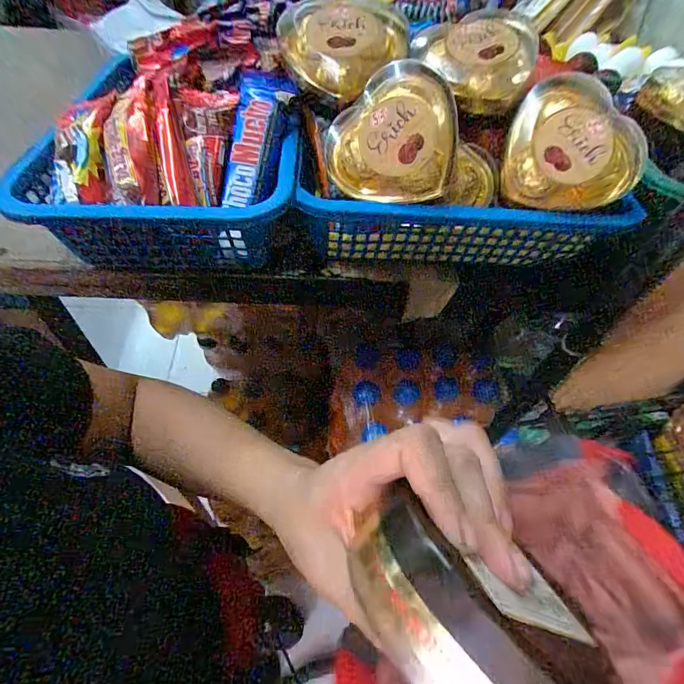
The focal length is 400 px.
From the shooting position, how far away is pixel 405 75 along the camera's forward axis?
0.27 metres

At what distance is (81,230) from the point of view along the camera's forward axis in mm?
272

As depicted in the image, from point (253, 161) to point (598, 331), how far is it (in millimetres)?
337

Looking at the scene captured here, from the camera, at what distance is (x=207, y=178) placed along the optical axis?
0.31 m

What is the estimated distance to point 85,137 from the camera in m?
0.29

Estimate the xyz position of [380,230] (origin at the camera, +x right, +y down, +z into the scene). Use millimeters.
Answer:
(29, -84, 302)

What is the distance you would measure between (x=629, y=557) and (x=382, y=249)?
0.25m

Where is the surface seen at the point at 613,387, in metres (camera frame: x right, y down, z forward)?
(0.262, 0.044, 0.388)

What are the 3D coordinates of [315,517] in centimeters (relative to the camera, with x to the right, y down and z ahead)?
(-1.1, 7.6, 17.4)

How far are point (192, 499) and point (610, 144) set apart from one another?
1.267ft

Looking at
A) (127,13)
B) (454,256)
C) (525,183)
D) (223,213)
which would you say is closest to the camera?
(223,213)

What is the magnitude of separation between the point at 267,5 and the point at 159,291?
0.27 m

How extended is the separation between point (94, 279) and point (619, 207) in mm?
401

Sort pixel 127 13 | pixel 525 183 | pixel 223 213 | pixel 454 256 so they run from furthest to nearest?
pixel 127 13 > pixel 454 256 > pixel 525 183 > pixel 223 213

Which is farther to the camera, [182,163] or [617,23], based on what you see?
[617,23]

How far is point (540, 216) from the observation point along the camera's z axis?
292 millimetres

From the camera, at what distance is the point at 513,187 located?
28.9 centimetres

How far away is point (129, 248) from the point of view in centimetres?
29.1

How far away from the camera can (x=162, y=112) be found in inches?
11.81

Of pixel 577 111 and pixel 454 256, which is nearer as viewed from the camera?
pixel 577 111

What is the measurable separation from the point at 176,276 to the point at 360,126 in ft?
0.60

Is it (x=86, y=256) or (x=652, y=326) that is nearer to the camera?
(x=86, y=256)

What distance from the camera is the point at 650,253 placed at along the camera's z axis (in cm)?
31.5
